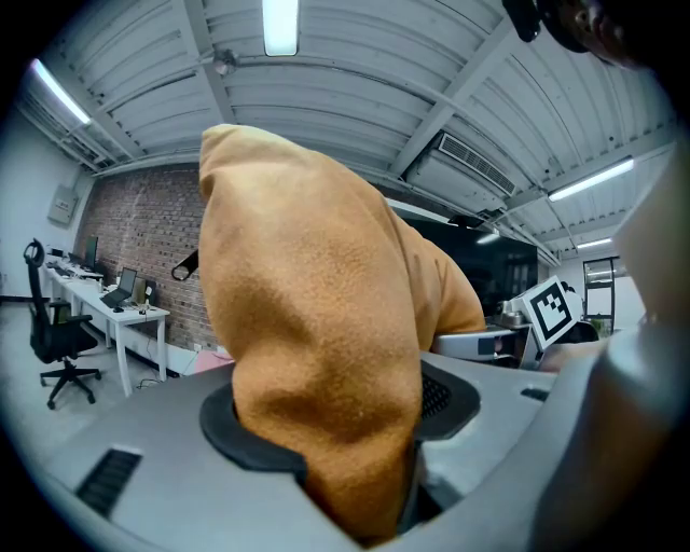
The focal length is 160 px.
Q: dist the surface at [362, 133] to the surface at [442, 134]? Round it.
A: That's roughly 3 ft.
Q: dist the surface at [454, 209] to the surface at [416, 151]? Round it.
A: That's roughly 3 ft.
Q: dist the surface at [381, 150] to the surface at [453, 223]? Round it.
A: That's roughly 4 ft.
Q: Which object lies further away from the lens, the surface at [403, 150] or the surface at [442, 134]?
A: the surface at [403, 150]
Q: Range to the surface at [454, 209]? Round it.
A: Estimated at 7 ft.
